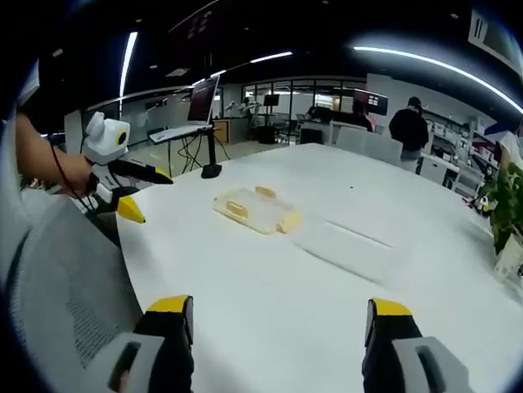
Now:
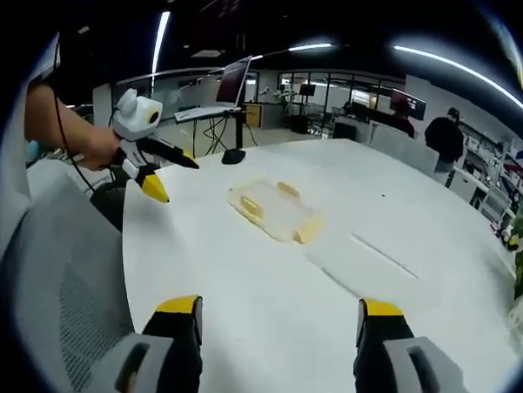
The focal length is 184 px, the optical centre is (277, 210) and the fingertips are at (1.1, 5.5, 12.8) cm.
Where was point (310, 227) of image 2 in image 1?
[290, 219]
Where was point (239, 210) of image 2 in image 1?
[226, 214]
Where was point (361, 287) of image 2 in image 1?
[344, 260]
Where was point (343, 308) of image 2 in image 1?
[330, 281]
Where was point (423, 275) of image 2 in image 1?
[399, 246]
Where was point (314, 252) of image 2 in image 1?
[297, 239]
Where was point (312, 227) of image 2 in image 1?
[293, 219]
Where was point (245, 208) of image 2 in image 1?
[231, 211]
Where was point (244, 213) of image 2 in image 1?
[230, 215]
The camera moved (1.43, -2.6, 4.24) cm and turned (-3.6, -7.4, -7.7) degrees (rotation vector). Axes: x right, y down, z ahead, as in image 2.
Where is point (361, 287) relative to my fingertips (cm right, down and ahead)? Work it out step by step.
Match in image 1: (344, 260)
Lens distortion: too large to triangulate
Depth by eye ≈ 21.8 cm
Right of the camera ≈ 11.6 cm
Down from the camera ≈ 10.6 cm
From the fingertips = (right, down, depth) - fingertips = (11.6, 10.6, 21.8) - (1.1, 5.5, 12.8) = (10.5, 5.1, 9.0) cm
Is that point where the fingertips would close? no
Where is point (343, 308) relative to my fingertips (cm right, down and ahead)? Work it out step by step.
Match in image 1: (330, 281)
Lens distortion: too large to triangulate
Depth by eye ≈ 19.3 cm
Right of the camera ≈ 8.1 cm
Down from the camera ≈ 12.1 cm
From the fingertips = (right, down, depth) - fingertips = (8.1, 12.1, 19.3) - (1.1, 5.5, 12.8) = (7.0, 6.6, 6.5) cm
Is that point where the fingertips would close? no
